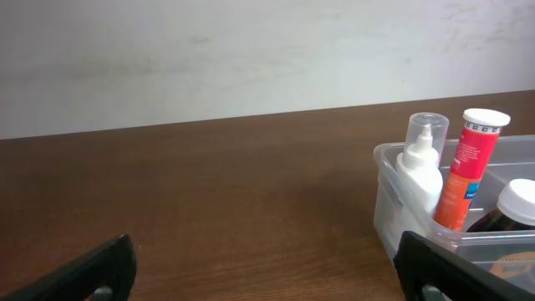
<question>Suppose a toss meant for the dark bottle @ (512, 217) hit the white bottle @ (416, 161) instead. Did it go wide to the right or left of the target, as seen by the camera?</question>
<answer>left</answer>
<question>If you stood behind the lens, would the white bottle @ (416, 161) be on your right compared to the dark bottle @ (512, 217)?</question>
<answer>no</answer>
